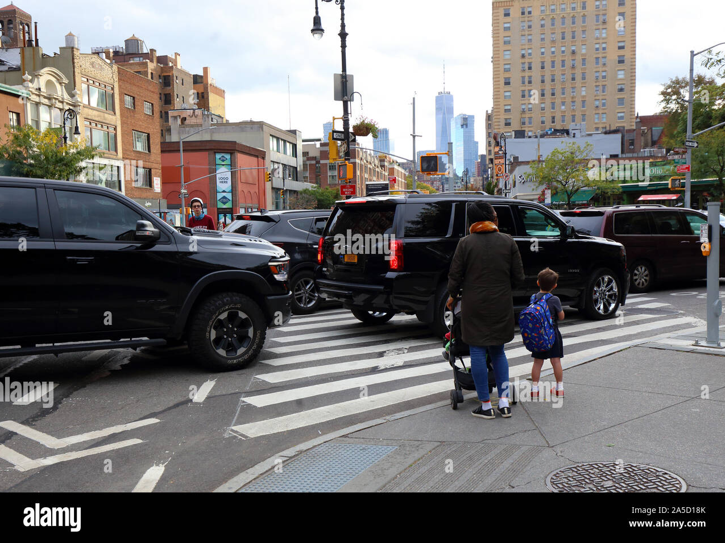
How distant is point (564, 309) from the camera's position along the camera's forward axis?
460 inches

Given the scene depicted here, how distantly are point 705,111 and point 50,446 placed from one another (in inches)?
2264

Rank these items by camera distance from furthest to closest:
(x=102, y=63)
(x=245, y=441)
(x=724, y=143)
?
1. (x=102, y=63)
2. (x=724, y=143)
3. (x=245, y=441)

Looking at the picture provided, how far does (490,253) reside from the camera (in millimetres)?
5305

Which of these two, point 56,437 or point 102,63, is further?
point 102,63

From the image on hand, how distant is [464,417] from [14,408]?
4.20 metres

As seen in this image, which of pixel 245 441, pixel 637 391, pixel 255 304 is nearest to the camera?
pixel 245 441

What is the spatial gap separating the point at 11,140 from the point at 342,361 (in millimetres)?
32871

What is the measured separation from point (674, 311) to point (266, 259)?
8032 mm

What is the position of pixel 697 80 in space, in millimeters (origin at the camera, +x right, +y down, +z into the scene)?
(28891, -16477, 54066)

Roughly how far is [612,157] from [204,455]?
8178 cm

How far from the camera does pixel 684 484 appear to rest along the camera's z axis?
385 cm

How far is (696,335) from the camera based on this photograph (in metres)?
8.51

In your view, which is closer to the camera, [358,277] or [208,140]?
[358,277]

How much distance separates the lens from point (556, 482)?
3.94m

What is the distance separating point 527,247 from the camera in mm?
9750

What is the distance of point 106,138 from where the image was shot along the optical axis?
4903 cm

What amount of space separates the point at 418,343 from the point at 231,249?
313 centimetres

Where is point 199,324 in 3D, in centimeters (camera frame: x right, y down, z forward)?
(-184, 60, 708)

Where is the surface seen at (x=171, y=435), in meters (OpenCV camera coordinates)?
(-1.59, 1.36, 5.23)

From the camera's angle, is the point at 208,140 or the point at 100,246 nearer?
the point at 100,246

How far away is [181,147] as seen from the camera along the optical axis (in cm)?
5818

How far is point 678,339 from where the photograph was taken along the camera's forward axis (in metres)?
8.28
